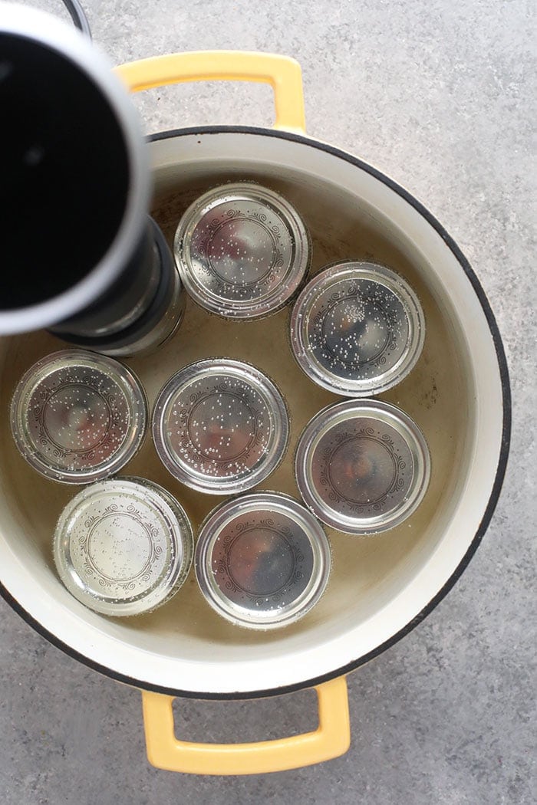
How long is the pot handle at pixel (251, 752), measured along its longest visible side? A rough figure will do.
10 centimetres

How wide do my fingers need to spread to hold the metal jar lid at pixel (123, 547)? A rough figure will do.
7 centimetres

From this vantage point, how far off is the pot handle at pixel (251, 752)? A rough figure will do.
47 centimetres

